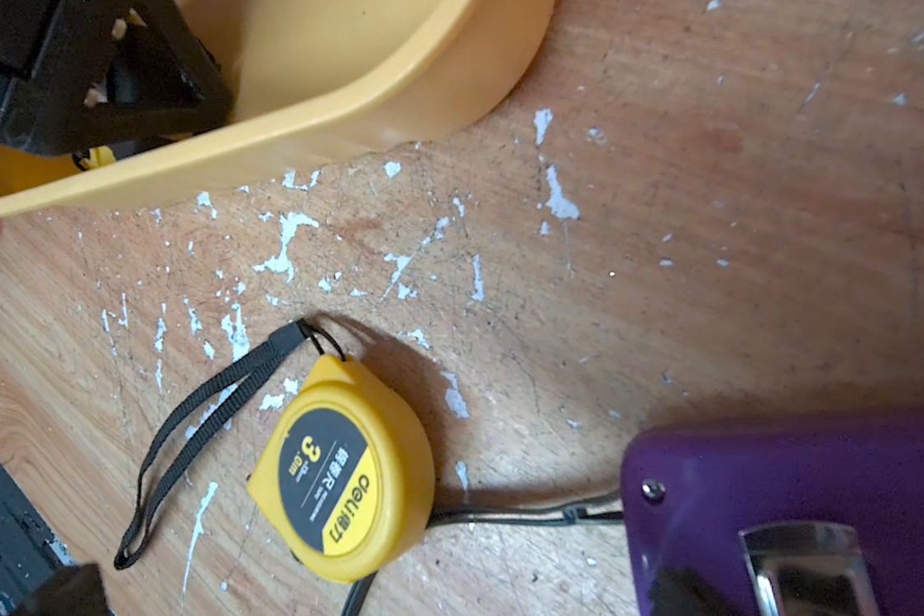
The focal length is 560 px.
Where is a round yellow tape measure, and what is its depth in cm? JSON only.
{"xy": [344, 474], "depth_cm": 16.4}
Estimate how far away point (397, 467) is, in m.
0.157
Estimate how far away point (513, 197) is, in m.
0.168
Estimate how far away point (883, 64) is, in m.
0.124
